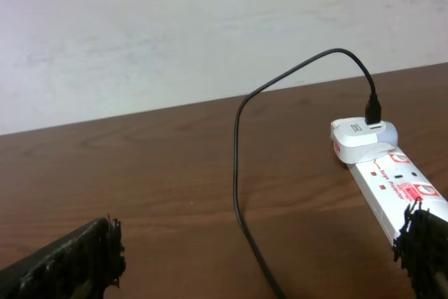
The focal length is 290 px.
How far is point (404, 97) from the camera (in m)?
0.505
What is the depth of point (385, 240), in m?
0.276
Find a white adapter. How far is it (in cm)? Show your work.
Position in the image: (362, 141)
Edge pixels: (334, 142), (397, 136)
Apparent size = √((397 − 334)² + (142 − 136)²) = 63 px
Physical size ≈ 7.4 cm
Depth = focal length × physical size / apparent size = 290 × 7.4 / 63 = 34.1 cm
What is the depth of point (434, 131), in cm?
41.1
